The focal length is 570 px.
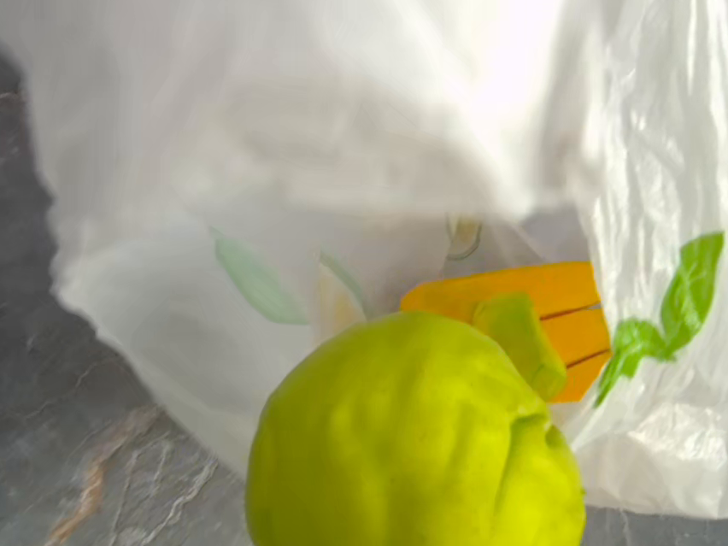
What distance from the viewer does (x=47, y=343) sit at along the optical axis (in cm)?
26.2

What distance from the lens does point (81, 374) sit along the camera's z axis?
0.26m

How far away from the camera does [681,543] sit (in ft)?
1.28

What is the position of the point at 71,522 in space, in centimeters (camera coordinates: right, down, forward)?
(-11.9, 9.6, 23.9)

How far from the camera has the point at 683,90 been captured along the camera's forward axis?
0.373ft

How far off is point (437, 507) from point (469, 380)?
2.3cm

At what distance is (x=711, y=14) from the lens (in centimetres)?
11.1

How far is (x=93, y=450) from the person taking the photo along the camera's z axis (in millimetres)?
253

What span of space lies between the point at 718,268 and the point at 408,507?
89 millimetres

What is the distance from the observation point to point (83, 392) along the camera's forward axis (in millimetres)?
260

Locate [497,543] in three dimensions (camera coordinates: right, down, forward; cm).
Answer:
(2.2, 4.2, 9.2)

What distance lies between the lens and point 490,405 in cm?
10.2

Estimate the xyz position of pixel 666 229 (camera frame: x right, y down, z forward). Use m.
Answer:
(0.066, -0.009, 0.122)

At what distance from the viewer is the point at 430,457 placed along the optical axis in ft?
0.30
